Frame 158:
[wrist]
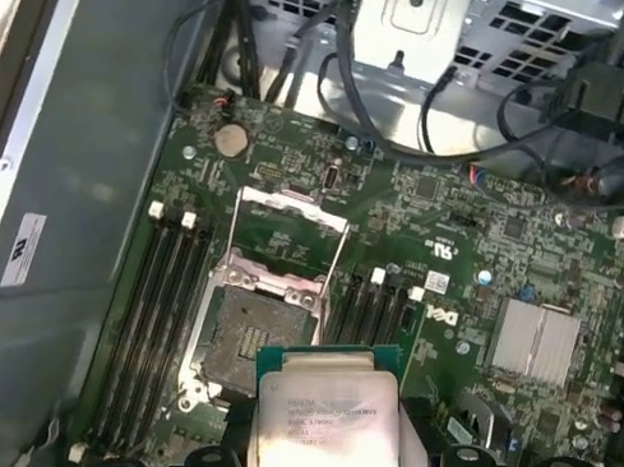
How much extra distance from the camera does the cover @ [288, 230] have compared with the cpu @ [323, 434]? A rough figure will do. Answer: 16 centimetres
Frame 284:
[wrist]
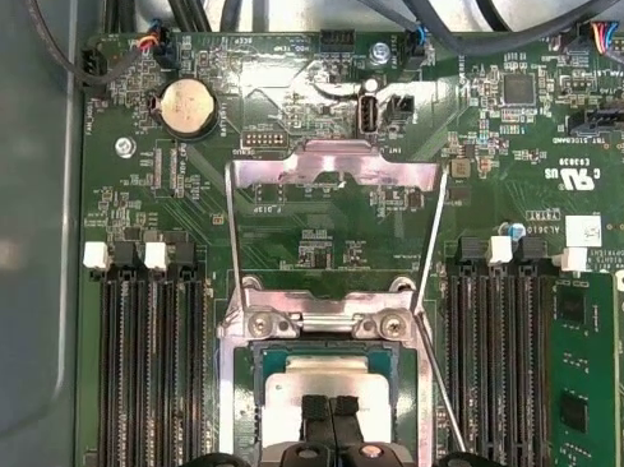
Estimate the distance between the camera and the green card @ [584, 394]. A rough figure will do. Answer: 16 centimetres
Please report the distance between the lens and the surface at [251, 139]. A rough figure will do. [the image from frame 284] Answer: 19 centimetres
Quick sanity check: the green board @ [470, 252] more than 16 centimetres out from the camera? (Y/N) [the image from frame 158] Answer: Y
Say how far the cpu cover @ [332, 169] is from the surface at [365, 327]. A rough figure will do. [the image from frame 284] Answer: 6 centimetres
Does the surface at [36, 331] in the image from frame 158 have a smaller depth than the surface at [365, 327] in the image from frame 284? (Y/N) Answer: N
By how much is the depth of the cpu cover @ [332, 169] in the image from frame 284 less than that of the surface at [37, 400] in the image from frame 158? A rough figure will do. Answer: 8 centimetres
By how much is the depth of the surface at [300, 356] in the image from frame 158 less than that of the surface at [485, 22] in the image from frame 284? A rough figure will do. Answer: 4 centimetres
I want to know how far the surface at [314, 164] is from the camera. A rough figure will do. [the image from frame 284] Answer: 18 centimetres
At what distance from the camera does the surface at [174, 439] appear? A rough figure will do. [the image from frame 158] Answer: 30 centimetres
